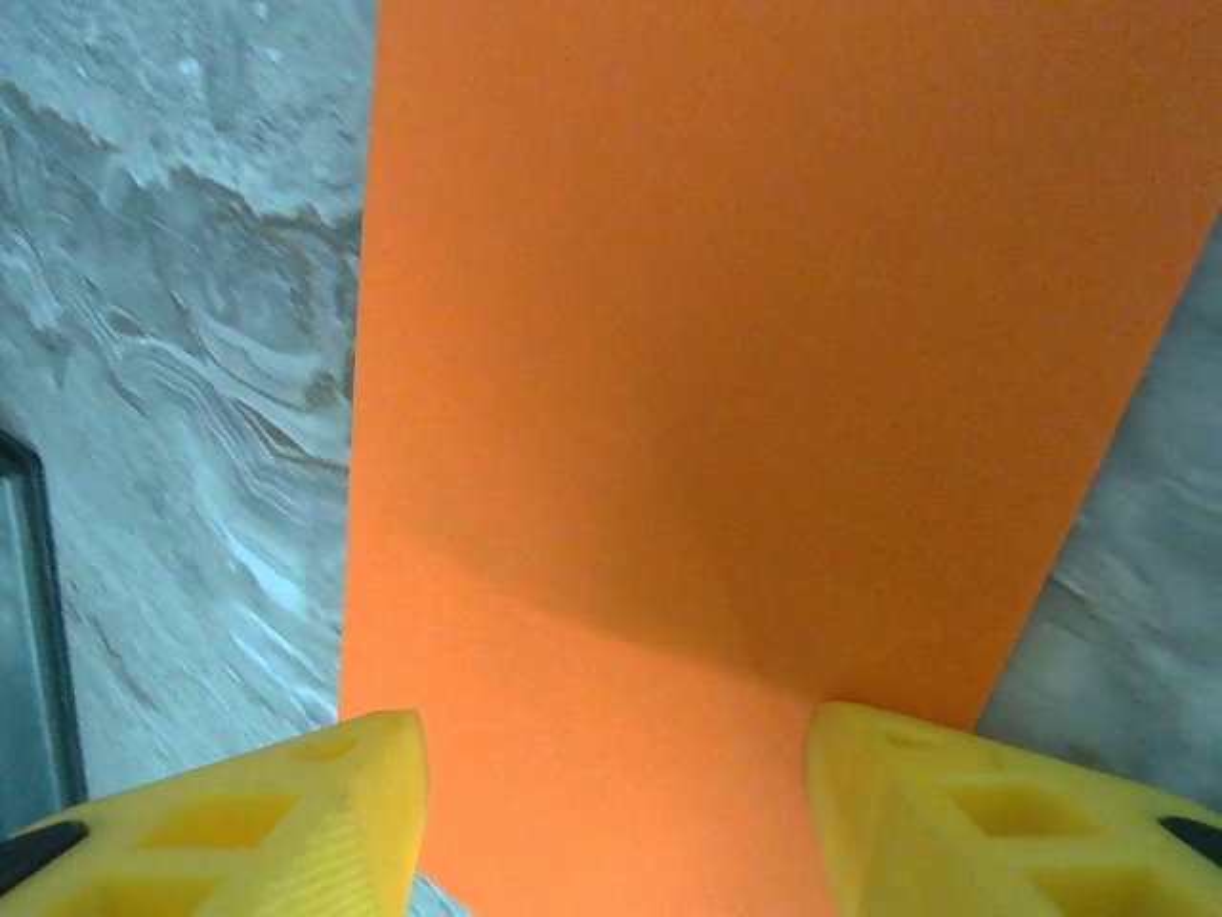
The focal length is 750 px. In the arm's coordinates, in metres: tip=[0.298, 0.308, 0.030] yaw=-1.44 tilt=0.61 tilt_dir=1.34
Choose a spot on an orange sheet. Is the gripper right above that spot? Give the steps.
Orange sheet: at (766, 306)
Going straight down, the gripper lands at: (667, 699)
Gap right in the image ≈ 0.013 m
Gap up in the image ≈ 0.054 m
Image right, in the arm's axes = (cos(yaw), sin(yaw)) = (cos(-1.44), sin(-1.44)) = (0.130, -0.991)
Image up, in the arm's axes = (-sin(yaw), cos(yaw)) = (0.991, 0.130)
Move = gap right × image right + gap up × image up = 0.013 × (0.130, -0.991) + 0.054 × (0.991, 0.130) = (0.055, -0.006) m
Target = tip + move = (0.298, 0.308) + (0.055, -0.006) = (0.353, 0.302) m
Distance to move = √(0.055² + (-0.006)²) = 0.055 m
Lined up (within 0.02 m)? 0.055 ≥ 0.02, so no
